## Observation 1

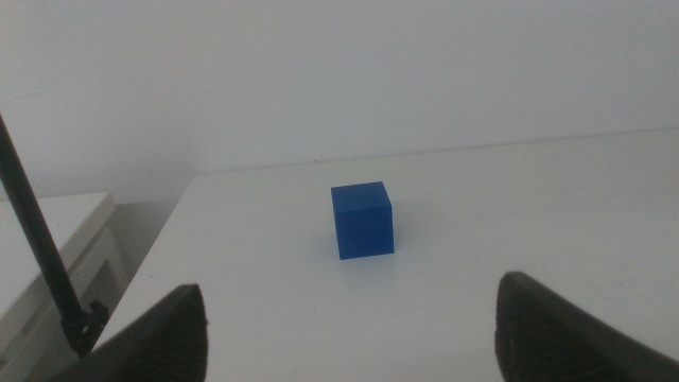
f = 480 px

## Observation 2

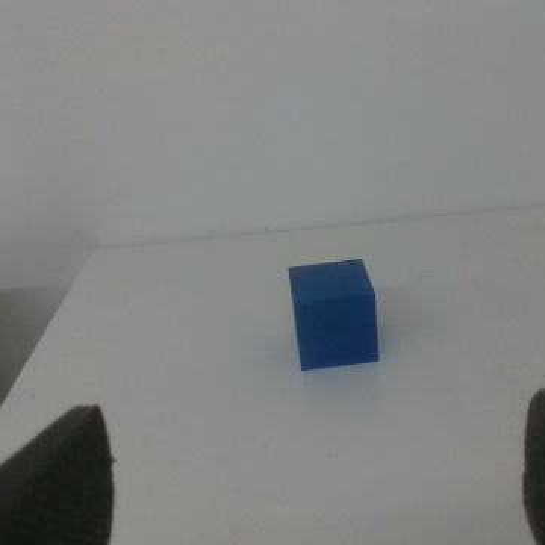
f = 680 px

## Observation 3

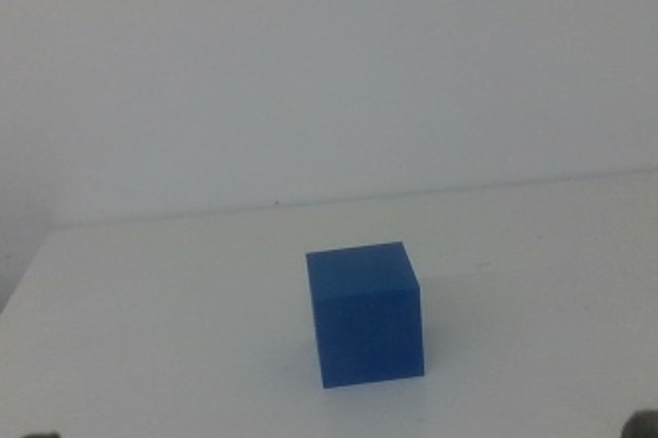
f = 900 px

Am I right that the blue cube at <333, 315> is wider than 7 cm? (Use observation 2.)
Nope.
